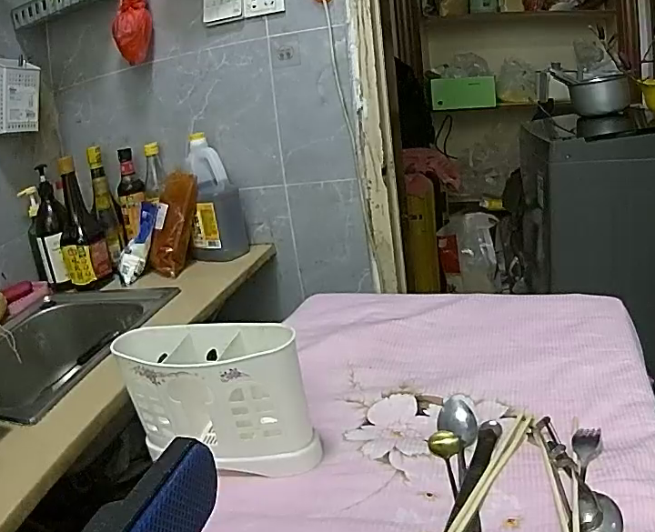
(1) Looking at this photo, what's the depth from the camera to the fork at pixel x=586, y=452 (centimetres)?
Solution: about 42.4 centimetres
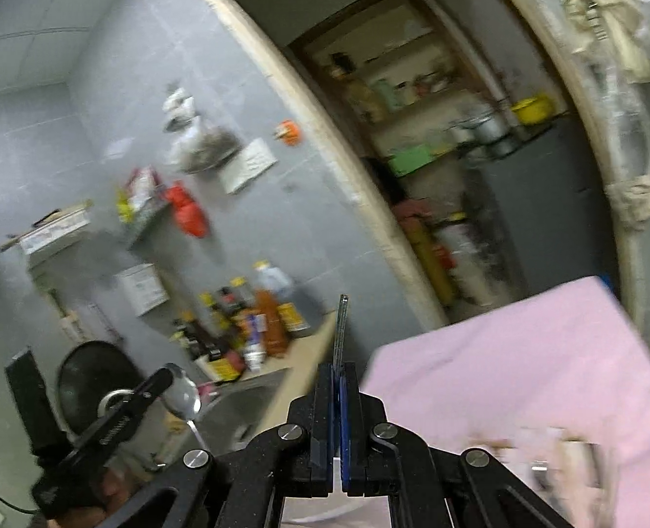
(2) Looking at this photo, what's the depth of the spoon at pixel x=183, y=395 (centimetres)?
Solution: about 21.5 centimetres
